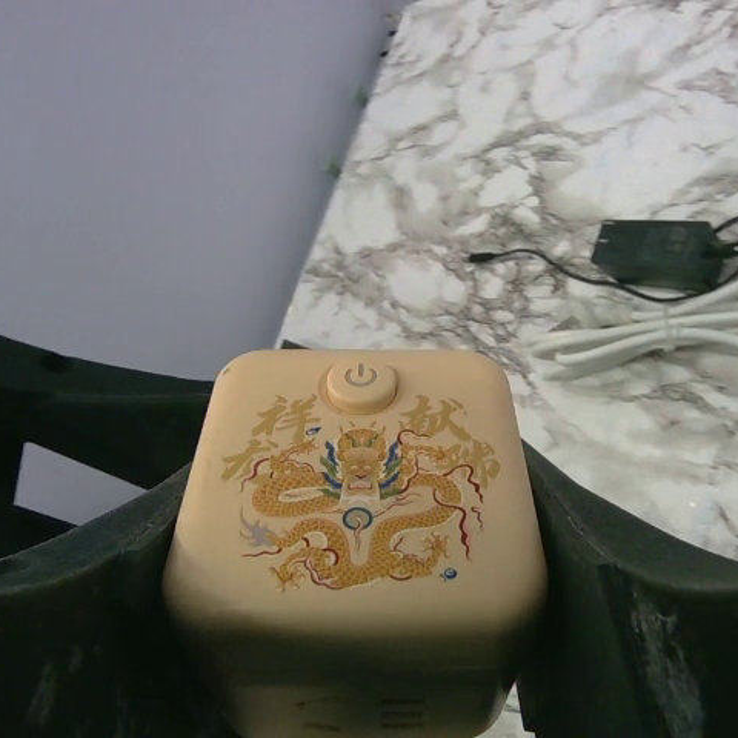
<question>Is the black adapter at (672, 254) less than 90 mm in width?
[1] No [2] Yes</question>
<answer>[2] Yes</answer>
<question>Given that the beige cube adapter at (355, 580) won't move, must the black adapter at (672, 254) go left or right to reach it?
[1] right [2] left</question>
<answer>[2] left</answer>
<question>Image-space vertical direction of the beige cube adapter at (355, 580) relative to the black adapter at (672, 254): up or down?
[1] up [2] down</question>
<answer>[2] down</answer>
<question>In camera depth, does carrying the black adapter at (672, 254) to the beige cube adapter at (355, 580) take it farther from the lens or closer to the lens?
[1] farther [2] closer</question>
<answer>[2] closer</answer>
